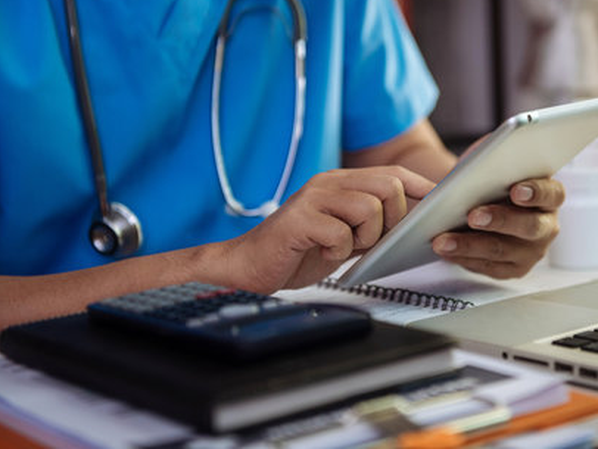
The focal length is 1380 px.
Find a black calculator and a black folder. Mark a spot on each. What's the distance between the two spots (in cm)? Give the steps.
Black calculator: pixel (229, 318), depth ~ 66.8 cm
Black folder: pixel (226, 380), depth ~ 61.0 cm
Gap across the image ~ 2.2 cm
Depth gap = 66.8 - 61.0 = 5.8 cm
Total distance = sqrt(gap across the image**2 + depth gap**2) = sqrt(2.2**2 + 5.8**2) = 6.2 cm
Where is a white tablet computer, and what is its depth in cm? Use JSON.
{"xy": [489, 180], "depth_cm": 84.7}
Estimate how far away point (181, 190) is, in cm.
113.0
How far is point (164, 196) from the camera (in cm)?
112.1
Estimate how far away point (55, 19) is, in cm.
107.3
